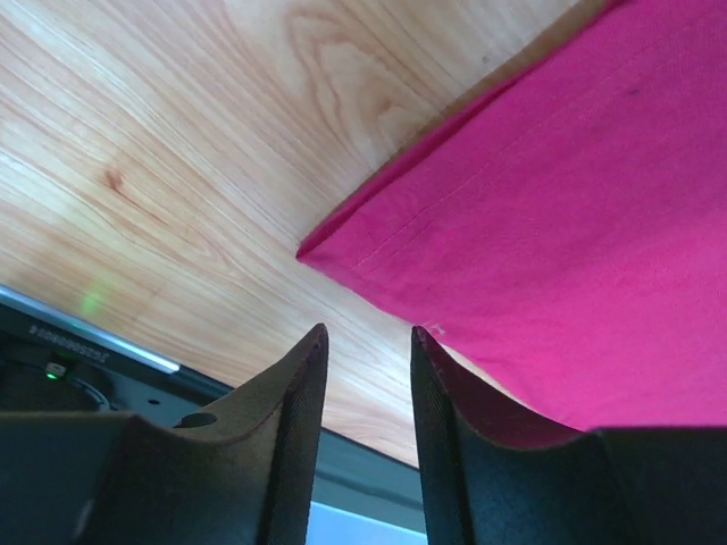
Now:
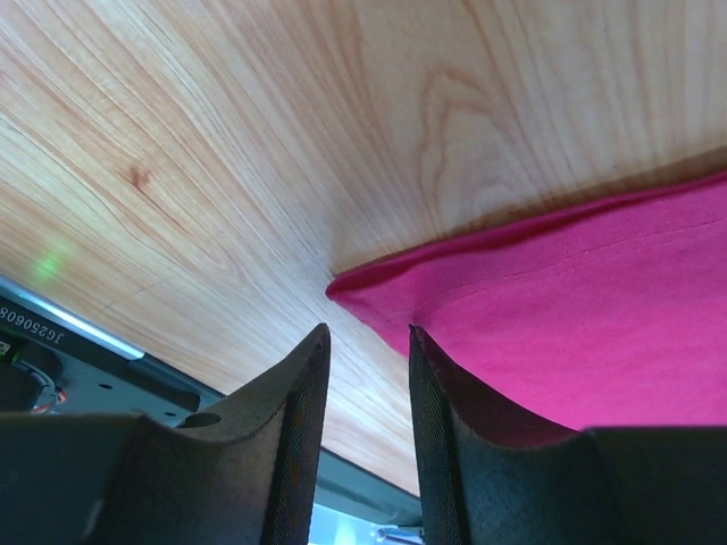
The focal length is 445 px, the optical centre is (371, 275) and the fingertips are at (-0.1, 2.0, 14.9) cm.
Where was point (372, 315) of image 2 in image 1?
[343, 271]
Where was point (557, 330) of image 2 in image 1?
[528, 254]
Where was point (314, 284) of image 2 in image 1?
[284, 252]
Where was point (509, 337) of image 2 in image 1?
[482, 272]
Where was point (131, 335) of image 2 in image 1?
[162, 346]
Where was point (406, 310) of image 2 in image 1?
[367, 257]
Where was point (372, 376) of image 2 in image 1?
[383, 350]
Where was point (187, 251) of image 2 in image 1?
[174, 244]
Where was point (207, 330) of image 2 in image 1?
[220, 328]
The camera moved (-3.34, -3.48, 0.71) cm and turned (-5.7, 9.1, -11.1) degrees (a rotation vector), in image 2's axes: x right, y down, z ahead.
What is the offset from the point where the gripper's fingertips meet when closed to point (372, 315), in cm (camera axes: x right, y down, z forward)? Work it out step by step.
Same point in image 1: (343, 271)
Lens distortion: small
Without the rotation = (343, 271) rotated by (5.7, -9.1, 11.1) degrees = (276, 214)
Disparity in y = 214 - 315 = -101 px
Pixels from centre = 214 - 275 = -61 px
Depth = (focal length * move down - pixels from centre * move ahead) / disparity = (445 * (-3.48) - (-61) * 0.71) / (-101) = (-1548.6 - (-43.31)) / (-101) = -1505.29 / (-101) = 14.9 cm
Right of the camera = (x - centre x) * depth / focal length = (372 - 371) * 14.9 / 445 = 0.0 cm
Down from the camera = (y - centre y) * depth / focal length = (315 - 275) * 14.9 / 445 = 1.3 cm
Offset = (right, down, depth) - fingertips = (0.0, 1.3, 14.9) - (-0.1, 2.0, 14.9) = (0.1, -0.7, 0.0) cm
Between the fingers? maybe
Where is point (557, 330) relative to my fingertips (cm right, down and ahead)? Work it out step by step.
Same point in image 1: (528, 254)
Lens distortion: small
Without the rotation = (528, 254) rotated by (5.7, -9.1, 11.1) degrees = (458, 234)
Disparity in x = 458 - 557 = -99 px
Pixels from centre = 458 - 371 = 87 px
Depth = (focal length * move right - pixels from centre * move ahead) / disparity = (445 * (-3.34) - 87 * 0.71) / (-99) = (-1486.3 - 61.77) / (-99) = -1548.07 / (-99) = 15.6 cm
Right of the camera = (x - centre x) * depth / focal length = (557 - 371) * 15.6 / 445 = 6.5 cm
Down from the camera = (y - centre y) * depth / focal length = (330 - 275) * 15.6 / 445 = 1.9 cm
Offset = (right, down, depth) - fingertips = (6.5, 1.9, 15.6) - (-0.1, 2.0, 14.9) = (6.6, -0.1, 0.7) cm
Between the fingers? no
